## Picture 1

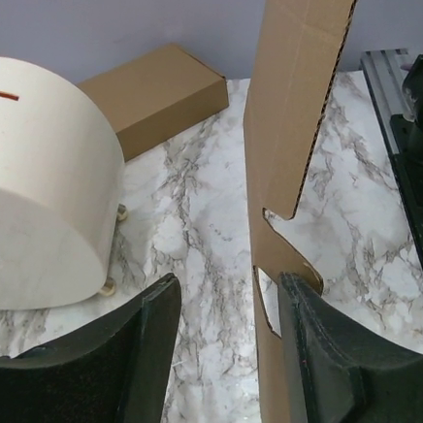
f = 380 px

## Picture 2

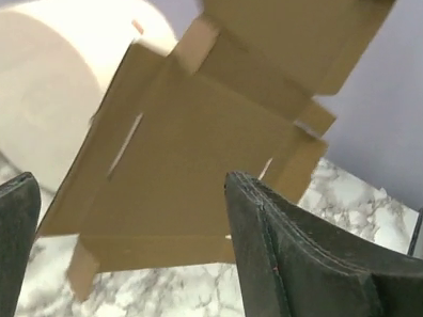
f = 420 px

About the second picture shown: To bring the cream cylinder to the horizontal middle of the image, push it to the right.
